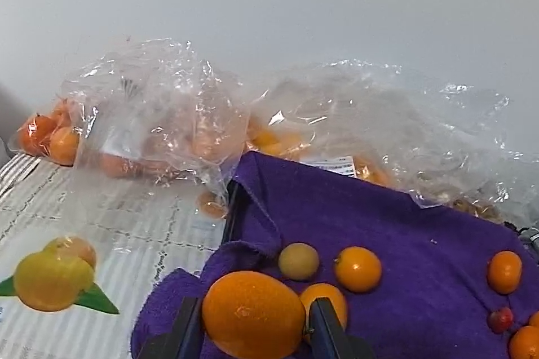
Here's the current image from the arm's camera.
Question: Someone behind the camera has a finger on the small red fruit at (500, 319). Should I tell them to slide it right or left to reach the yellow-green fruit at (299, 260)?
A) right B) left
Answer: B

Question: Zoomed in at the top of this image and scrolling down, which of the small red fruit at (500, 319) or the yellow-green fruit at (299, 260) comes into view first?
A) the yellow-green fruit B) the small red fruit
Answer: A

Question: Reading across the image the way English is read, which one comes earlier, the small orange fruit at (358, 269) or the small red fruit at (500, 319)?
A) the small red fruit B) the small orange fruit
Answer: B

